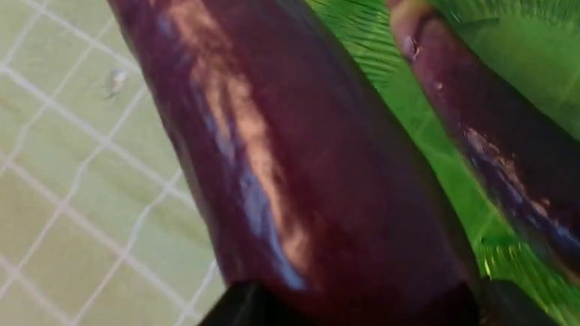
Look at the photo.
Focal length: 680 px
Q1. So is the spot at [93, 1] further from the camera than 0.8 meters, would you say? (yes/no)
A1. no

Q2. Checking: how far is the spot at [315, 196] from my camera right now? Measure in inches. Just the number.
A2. 4.3

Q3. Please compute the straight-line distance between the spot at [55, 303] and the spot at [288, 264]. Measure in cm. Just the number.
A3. 29.4

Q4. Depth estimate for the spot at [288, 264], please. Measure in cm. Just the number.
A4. 10.9

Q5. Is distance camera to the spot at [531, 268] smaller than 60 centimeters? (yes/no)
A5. yes

